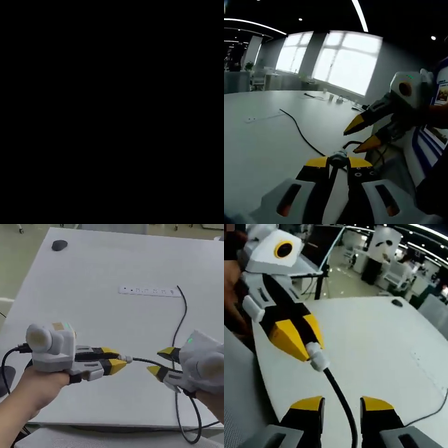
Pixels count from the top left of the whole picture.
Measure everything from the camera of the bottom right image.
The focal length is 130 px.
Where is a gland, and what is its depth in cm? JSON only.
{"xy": [319, 359], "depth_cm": 13.2}
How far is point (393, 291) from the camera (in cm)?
285.8
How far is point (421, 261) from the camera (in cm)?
254.7
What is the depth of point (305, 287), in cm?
209.9
